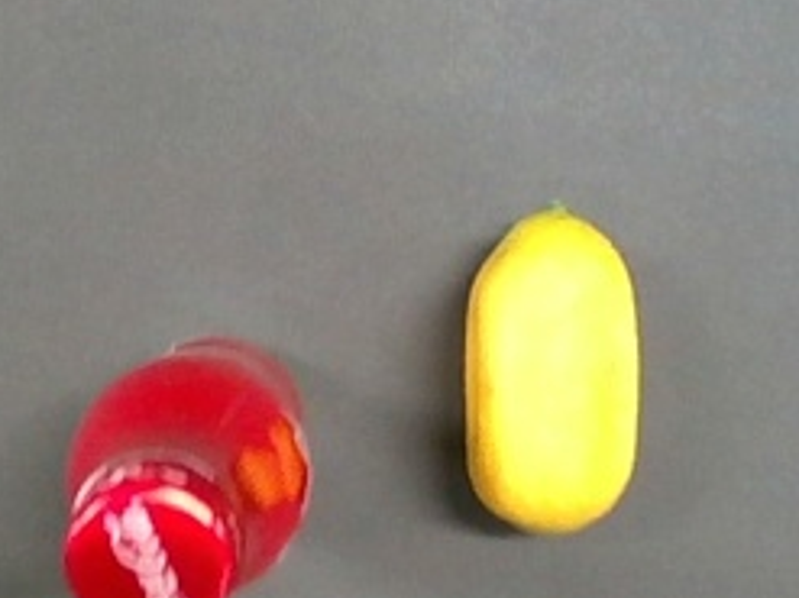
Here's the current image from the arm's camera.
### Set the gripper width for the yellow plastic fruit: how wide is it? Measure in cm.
About 4.4cm across.

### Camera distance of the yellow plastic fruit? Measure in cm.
I'd estimate 32.2cm.

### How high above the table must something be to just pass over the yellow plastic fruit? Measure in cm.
It reaches 4.7cm.

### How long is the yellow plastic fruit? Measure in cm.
About 8.7cm.

